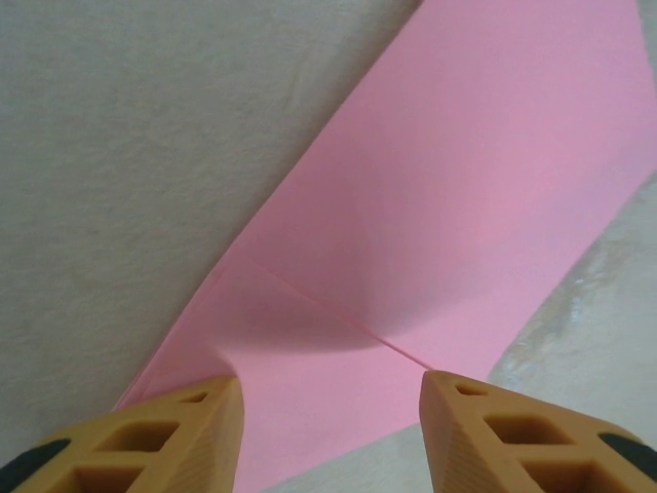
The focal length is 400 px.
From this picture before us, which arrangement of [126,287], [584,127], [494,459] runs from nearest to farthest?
[494,459], [126,287], [584,127]

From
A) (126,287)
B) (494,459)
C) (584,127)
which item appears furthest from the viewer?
(584,127)

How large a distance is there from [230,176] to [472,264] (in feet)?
0.239

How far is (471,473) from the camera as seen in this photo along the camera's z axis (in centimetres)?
6.2

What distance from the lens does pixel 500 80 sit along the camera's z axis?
101 millimetres

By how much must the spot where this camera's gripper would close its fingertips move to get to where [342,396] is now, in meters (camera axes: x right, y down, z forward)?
(0.004, 0.007, 0.014)

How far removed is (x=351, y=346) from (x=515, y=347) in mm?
65

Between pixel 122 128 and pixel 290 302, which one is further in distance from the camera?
pixel 290 302

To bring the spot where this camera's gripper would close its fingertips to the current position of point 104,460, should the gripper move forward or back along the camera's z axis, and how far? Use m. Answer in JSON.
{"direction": "back", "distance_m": 0.035}

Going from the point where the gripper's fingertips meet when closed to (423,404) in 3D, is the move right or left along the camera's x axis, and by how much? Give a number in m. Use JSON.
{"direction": "right", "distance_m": 0.022}

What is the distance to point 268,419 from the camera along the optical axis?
0.100 meters

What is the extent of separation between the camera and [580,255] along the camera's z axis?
0.440 feet

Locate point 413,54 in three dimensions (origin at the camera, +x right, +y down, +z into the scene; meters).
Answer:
(0.020, -0.042, 0.089)

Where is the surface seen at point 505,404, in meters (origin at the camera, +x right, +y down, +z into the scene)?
(0.033, 0.029, 0.073)

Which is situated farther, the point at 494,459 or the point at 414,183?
the point at 414,183

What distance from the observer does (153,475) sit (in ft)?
0.181

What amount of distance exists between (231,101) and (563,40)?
0.296 feet

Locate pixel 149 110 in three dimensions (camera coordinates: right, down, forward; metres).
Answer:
(-0.032, -0.024, 0.072)

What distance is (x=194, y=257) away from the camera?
0.083m

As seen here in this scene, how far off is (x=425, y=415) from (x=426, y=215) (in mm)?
48

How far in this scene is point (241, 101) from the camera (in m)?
0.078

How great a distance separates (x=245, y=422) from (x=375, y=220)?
5.9 centimetres

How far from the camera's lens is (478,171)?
0.348ft

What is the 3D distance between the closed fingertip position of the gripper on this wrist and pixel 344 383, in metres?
0.015

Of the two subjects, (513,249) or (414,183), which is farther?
(513,249)

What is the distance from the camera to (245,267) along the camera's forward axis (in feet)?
0.286

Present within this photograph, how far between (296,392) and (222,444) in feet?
0.087
